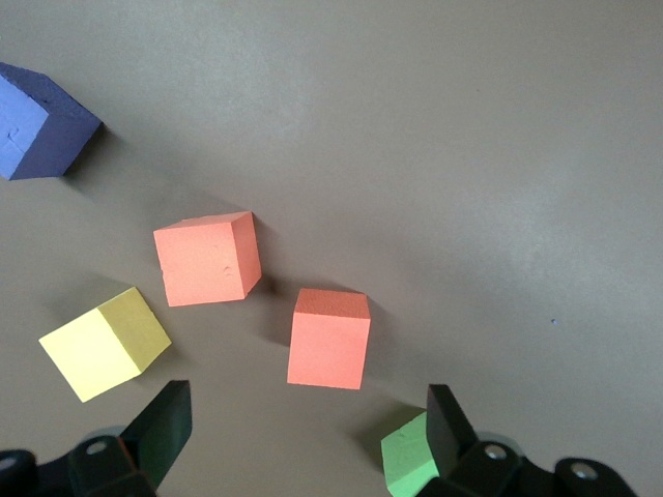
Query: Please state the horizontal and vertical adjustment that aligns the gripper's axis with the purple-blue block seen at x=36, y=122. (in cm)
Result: Left: 20.0 centimetres / up: 14.3 centimetres.
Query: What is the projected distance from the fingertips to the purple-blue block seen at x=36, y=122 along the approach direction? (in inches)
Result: 5.1 inches.
